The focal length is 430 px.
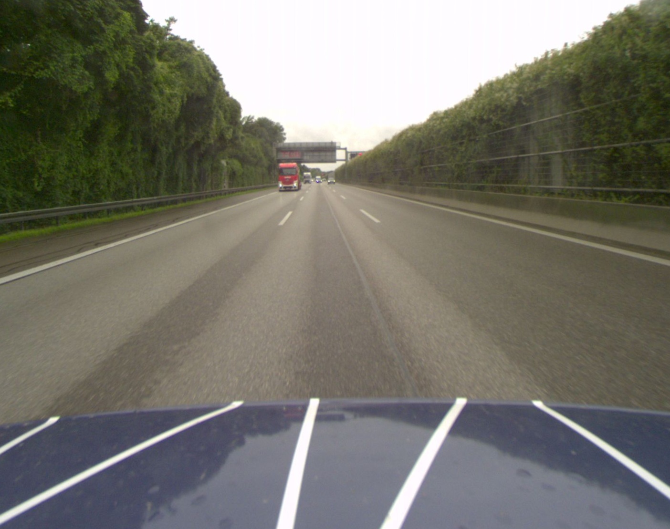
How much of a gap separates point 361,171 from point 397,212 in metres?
53.4

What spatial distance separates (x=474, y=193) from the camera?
56.6 ft

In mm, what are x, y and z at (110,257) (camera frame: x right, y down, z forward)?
(-5093, -180, 9764)

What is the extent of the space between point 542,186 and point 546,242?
4.21 m

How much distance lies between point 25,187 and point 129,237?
653 centimetres

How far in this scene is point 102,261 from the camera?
9279mm

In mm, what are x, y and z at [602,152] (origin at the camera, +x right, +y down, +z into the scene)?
(6248, -2658, 10145)

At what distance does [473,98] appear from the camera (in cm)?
1811

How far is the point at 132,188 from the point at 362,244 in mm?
19076

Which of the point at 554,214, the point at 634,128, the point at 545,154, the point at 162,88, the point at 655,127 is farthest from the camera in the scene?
the point at 162,88

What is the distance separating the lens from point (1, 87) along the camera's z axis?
1426 centimetres

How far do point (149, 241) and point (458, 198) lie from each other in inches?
508

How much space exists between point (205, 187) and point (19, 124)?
25.1 meters

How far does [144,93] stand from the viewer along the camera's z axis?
21.4 metres

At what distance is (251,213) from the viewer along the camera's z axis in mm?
20643

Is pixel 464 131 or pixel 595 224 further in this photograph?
pixel 464 131

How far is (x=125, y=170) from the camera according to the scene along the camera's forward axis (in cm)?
2305

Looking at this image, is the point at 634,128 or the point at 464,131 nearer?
the point at 634,128

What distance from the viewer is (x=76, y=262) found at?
9.43 meters

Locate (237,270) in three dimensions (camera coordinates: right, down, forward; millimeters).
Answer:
(-1839, 73, 8182)

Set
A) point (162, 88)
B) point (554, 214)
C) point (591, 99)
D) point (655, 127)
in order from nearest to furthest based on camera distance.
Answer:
point (655, 127) → point (591, 99) → point (554, 214) → point (162, 88)

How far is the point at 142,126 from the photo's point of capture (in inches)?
950
